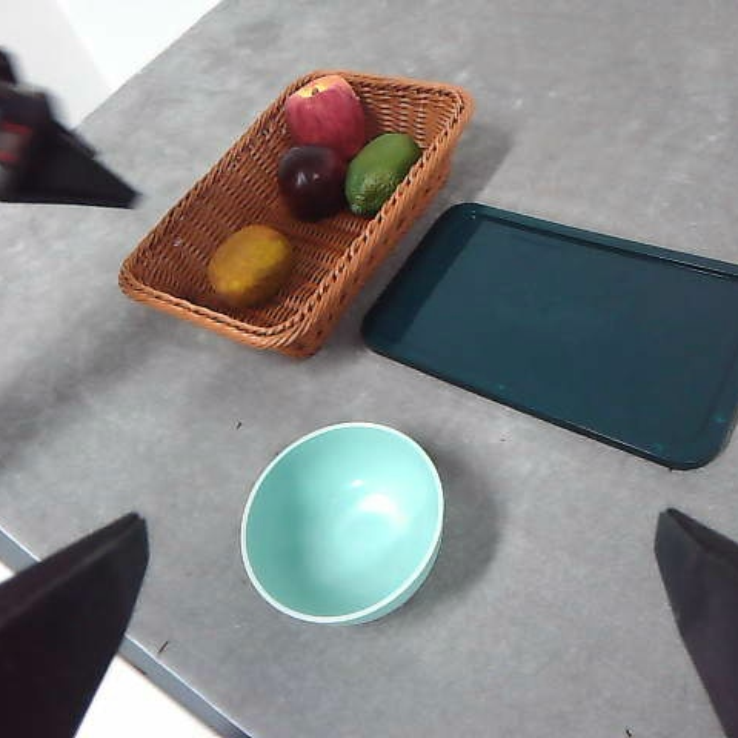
Of the green fruit at (383, 162) and the brown wicker basket at (435, 111), the narrower object in reality is the green fruit.
If the robot picked up the dark purple fruit at (312, 169), it would carry it to the brown wicker basket at (435, 111) by moving it to the right in the frame.
With respect to the dark rectangular tray at (629, 345), the green fruit at (383, 162) is positioned to the left in the frame.
The horizontal direction the dark rectangular tray at (629, 345) must move in the image to reach the red fruit at (325, 116) is left.
